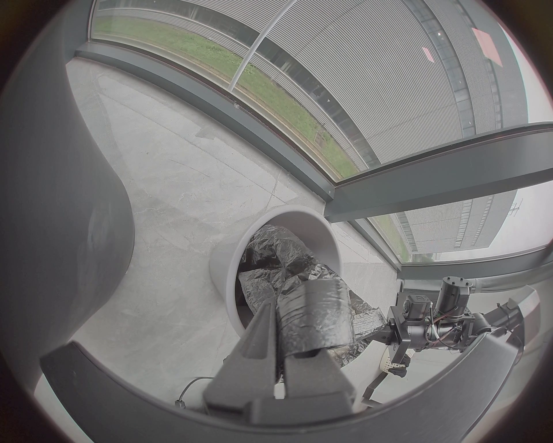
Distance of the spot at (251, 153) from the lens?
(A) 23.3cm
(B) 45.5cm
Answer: B
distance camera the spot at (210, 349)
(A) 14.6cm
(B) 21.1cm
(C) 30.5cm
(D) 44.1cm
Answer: C
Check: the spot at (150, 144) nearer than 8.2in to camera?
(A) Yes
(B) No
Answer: B
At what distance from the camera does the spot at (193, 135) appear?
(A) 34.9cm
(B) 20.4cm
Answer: A
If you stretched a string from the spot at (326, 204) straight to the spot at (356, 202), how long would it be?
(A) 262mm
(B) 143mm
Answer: B
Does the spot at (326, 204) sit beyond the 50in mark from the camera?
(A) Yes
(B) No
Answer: B
